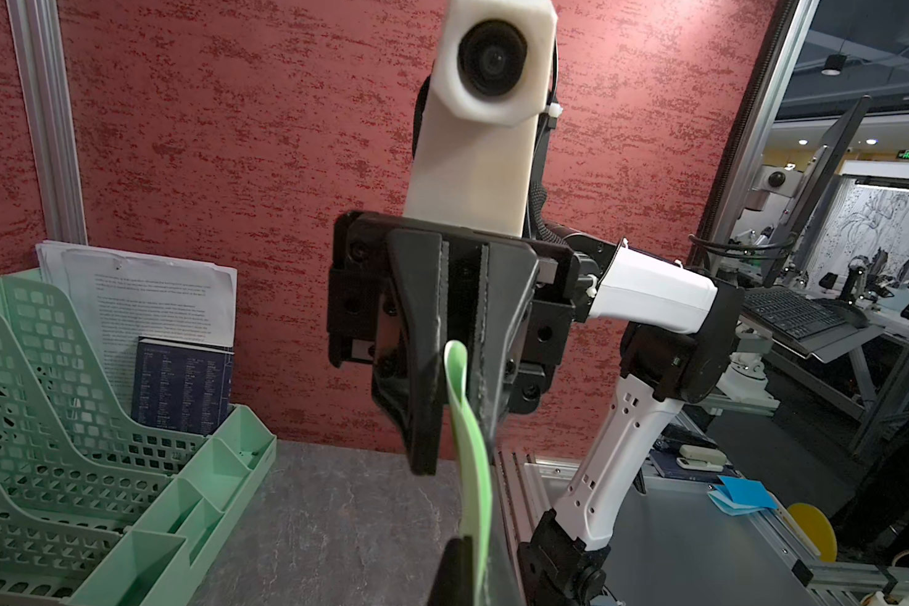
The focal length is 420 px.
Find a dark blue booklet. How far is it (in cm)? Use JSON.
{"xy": [184, 373], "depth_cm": 63.1}
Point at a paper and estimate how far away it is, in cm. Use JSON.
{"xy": [134, 296], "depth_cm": 61.4}
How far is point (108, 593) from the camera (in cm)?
43.8
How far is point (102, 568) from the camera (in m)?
0.43
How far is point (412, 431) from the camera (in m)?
0.11
